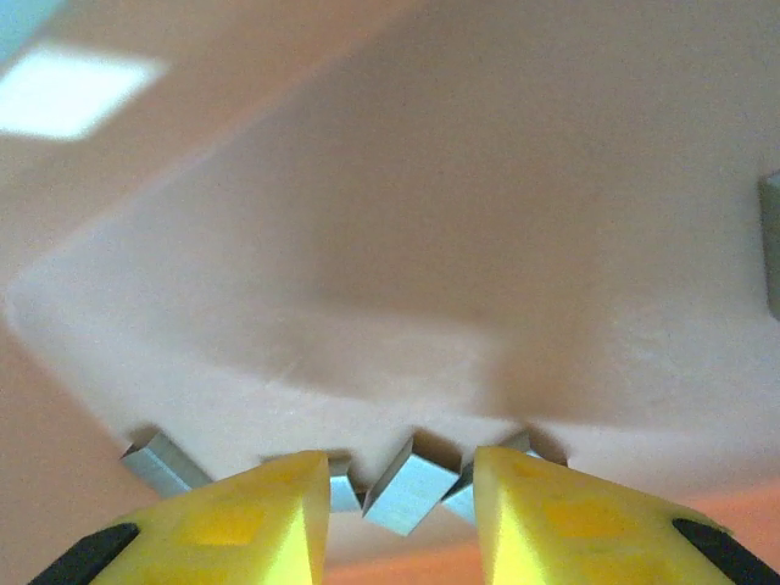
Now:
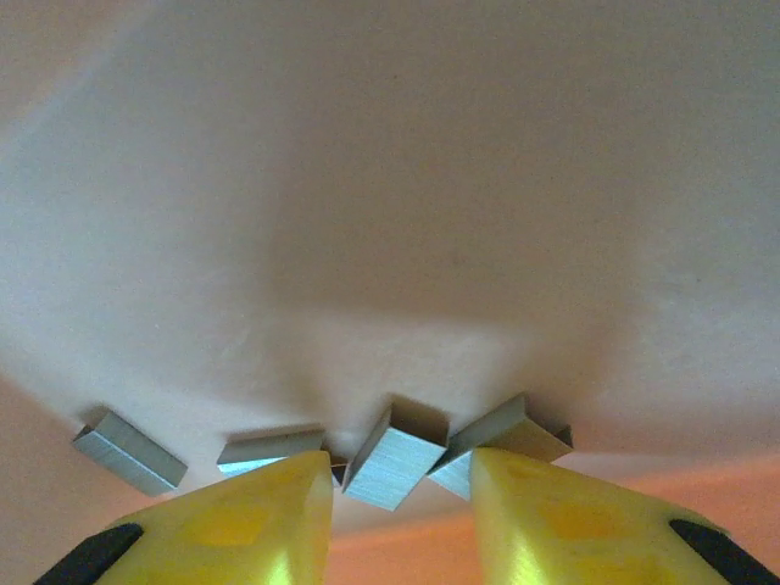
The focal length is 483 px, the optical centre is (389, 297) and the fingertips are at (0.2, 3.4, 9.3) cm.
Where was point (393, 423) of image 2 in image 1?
[414, 451]
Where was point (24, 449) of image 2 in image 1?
[72, 464]
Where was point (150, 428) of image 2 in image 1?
[193, 449]
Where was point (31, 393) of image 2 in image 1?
[88, 411]
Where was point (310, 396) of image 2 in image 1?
[342, 425]
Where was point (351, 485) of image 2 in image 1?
[370, 510]
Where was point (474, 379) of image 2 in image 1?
[486, 416]
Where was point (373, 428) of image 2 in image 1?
[395, 456]
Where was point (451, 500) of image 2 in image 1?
[463, 528]
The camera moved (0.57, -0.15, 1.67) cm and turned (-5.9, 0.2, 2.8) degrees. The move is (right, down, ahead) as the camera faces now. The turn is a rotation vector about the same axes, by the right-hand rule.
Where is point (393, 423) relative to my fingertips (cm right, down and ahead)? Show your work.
Same point in image 1: (414, 451)
Lens distortion: small
With the camera's turn undone = (414, 451) rotated by (5.9, -0.2, -2.8) degrees = (418, 396)
Shift in y = 396 - 423 = -27 px
Pixels from centre = 396 - 297 = 99 px
Depth = (focal length * move down - pixels from centre * move ahead) / shift = (483 * (-0.15) - 99 * 1.67) / (-27) = (-72.45 - 165.33) / (-27) = -237.78 / (-27) = 8.8 cm
Right of the camera = (x - centre x) * depth / focal length = (393 - 389) * 8.8 / 483 = 0.1 cm
Down from the camera = (y - centre y) * depth / focal length = (423 - 297) * 8.8 / 483 = 2.3 cm
Offset = (right, down, depth) - fingertips = (0.1, 2.3, 8.8) - (0.2, 3.4, 9.3) = (-0.1, -1.1, -0.5) cm
If I closed now, would that point be between the fingertips? maybe
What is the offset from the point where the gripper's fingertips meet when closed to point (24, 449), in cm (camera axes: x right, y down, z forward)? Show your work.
Same point in image 1: (72, 464)
Lens distortion: small
With the camera's turn undone = (72, 464) rotated by (5.9, -0.2, -2.8) degrees = (87, 425)
Shift in x = 87 - 24 = 63 px
Pixels from centre = 87 - 389 = -302 px
Depth = (focal length * move right - pixels from centre * move ahead) / shift = (483 * 0.57 - (-302) * 1.67) / 63 = (275.31 - (-504.34)) / 63 = 779.65 / 63 = 12.4 cm
Right of the camera = (x - centre x) * depth / focal length = (24 - 389) * 12.4 / 483 = -9.4 cm
Down from the camera = (y - centre y) * depth / focal length = (449 - 297) * 12.4 / 483 = 3.9 cm
Offset = (right, down, depth) - fingertips = (-9.4, 3.9, 12.4) - (0.2, 3.4, 9.3) = (-9.6, 0.5, 3.1) cm
If I closed now, would that point be between the fingertips? no
